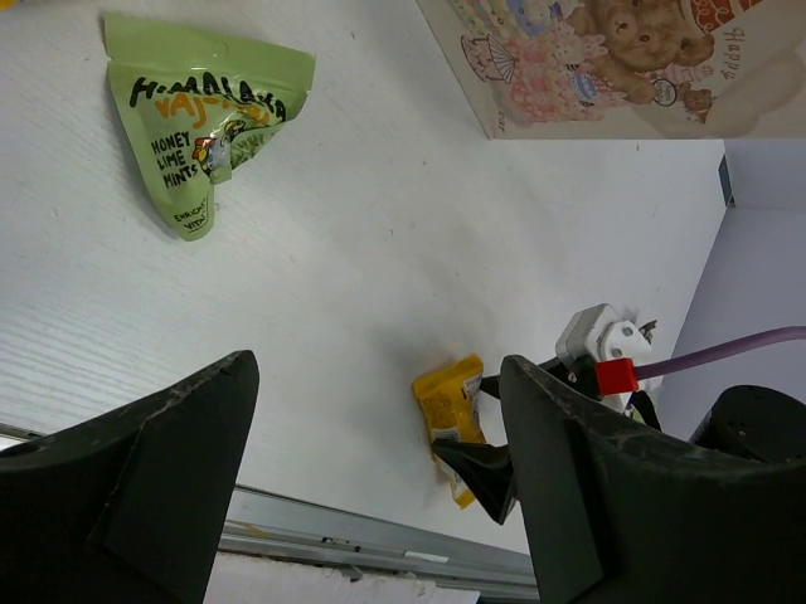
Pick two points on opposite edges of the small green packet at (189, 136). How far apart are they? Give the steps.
Physical size ~ 9.0 cm
Endpoints: (171, 227), (211, 31)
Size in pixels = sqrt((211 - 171)**2 + (227 - 31)**2) = 200 px
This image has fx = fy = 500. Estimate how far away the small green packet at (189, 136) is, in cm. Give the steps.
Distance = focal length * physical size / size in pixels = 500 * 9.0 / 200 = 22.5 cm
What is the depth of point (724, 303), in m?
0.85
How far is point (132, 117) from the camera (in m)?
0.21
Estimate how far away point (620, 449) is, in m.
0.07
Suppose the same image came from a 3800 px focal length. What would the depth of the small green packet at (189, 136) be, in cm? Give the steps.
Distance = focal length * physical size / size in pixels = 3800 * 9.0 / 200 = 171.0 cm
